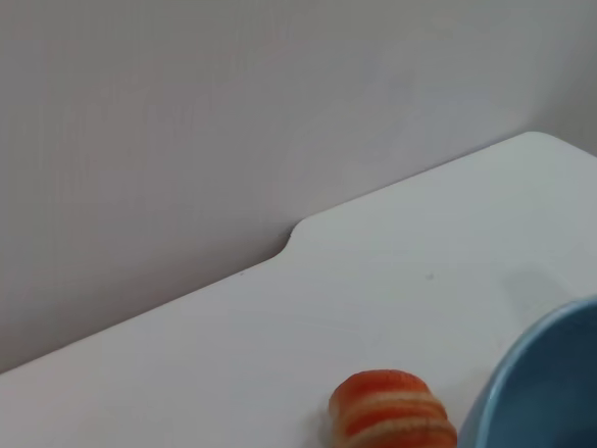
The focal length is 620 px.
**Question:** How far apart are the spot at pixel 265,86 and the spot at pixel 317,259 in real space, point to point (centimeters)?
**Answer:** roughly 13.5 centimeters

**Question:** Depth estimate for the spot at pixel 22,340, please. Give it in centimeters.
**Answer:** Close to 35.3 centimeters.

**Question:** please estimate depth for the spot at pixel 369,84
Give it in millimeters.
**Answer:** It's roughly 449 millimeters from the lens.

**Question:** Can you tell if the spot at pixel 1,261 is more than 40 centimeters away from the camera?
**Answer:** No.

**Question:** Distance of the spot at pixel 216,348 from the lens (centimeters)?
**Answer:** The depth is 36.3 centimeters.

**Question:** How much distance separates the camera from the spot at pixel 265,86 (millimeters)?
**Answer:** I'd say 378 millimeters.

